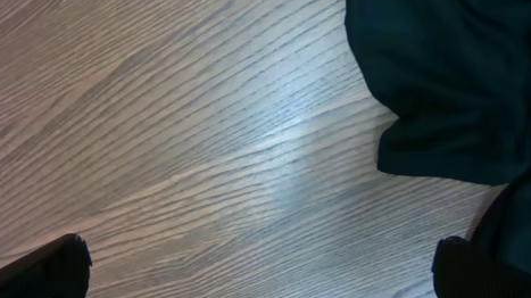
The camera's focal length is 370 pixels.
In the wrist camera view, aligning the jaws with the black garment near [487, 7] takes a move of 16.4 centimeters right and 3.5 centimeters up.
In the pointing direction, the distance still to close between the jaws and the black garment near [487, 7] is 20.6 centimeters.
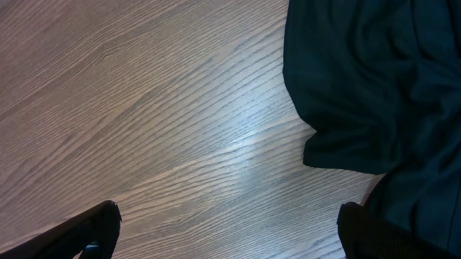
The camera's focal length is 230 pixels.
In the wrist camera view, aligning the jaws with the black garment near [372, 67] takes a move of 16.4 centimeters right and 2.4 centimeters up.
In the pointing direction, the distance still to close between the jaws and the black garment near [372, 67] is 20.1 centimeters.
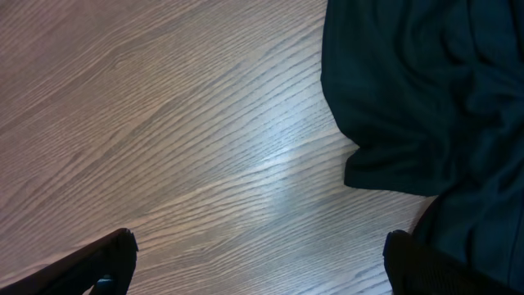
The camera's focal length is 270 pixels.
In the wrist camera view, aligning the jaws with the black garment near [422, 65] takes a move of 16.5 centimeters right and 3.4 centimeters up.
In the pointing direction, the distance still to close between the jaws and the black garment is 20.7 centimeters.
